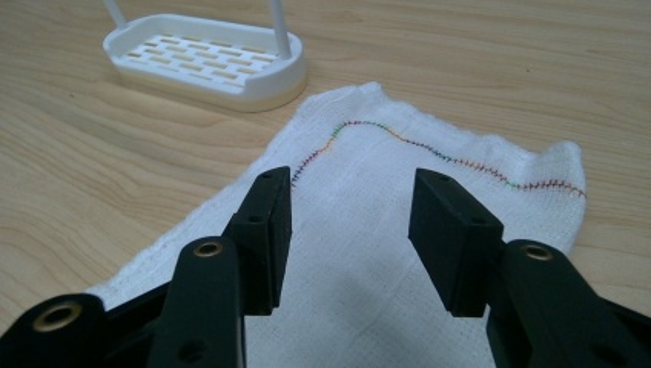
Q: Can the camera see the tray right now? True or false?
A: true
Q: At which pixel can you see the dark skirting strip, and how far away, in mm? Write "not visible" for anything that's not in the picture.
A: not visible
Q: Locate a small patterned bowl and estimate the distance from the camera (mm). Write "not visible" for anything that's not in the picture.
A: not visible
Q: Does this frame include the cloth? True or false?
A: true
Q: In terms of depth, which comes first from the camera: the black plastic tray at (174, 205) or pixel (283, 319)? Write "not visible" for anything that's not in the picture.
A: not visible
